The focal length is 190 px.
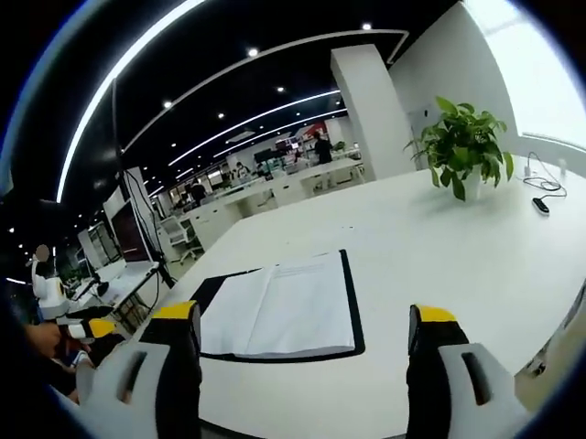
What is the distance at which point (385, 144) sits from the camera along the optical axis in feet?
8.148

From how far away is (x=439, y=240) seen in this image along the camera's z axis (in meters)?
0.395

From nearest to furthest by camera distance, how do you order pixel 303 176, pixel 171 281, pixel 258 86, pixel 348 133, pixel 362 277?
pixel 362 277 < pixel 171 281 < pixel 303 176 < pixel 258 86 < pixel 348 133

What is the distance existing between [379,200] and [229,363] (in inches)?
31.16

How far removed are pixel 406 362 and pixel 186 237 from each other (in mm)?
3399

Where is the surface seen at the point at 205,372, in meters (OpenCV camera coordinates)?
(-0.178, 0.277, 0.247)

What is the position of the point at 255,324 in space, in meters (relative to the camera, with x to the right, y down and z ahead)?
(-0.090, 0.199, 0.341)

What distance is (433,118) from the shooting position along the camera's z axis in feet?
7.049

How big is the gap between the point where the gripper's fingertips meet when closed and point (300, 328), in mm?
211

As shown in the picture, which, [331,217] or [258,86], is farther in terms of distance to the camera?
[258,86]

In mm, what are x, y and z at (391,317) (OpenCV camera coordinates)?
(150, 155, 269)

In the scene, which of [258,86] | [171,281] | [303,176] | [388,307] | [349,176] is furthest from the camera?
[349,176]

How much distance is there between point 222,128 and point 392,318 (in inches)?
225.05

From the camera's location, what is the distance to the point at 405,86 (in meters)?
2.644

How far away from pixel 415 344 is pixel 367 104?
2.980 metres

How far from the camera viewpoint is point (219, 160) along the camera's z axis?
5451 millimetres

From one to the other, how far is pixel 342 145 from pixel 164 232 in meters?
5.100

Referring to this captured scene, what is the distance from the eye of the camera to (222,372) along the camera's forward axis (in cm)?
24.6

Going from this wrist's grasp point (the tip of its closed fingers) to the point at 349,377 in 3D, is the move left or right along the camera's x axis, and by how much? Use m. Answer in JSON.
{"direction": "right", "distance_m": 0.063}

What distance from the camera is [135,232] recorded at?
49.0cm

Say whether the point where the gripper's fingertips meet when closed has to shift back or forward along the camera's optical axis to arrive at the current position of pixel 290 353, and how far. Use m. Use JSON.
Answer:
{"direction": "forward", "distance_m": 0.129}

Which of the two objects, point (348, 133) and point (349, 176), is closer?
point (349, 176)

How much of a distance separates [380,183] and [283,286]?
2.883 ft

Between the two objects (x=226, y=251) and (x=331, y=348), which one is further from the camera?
(x=226, y=251)

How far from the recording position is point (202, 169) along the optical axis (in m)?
5.376

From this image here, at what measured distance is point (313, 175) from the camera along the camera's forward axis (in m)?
2.482

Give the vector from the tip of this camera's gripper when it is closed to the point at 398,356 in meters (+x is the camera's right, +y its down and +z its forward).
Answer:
(0.133, 0.124, 0.073)
